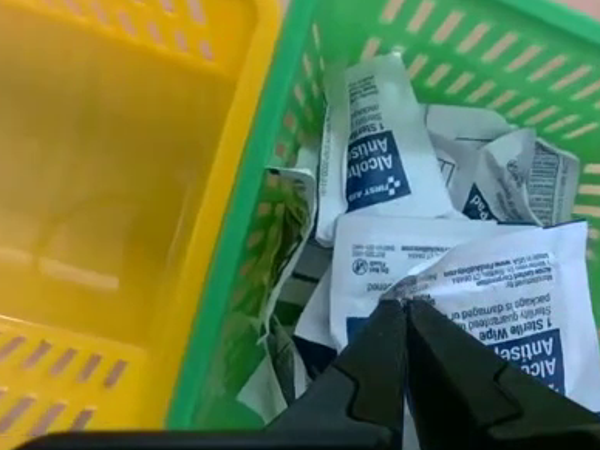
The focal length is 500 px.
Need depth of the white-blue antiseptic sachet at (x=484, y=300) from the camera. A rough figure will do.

11 cm

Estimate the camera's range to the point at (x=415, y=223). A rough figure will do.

12 cm

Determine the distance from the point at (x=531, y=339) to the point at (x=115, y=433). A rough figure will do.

10 cm

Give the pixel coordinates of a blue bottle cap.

not in the image

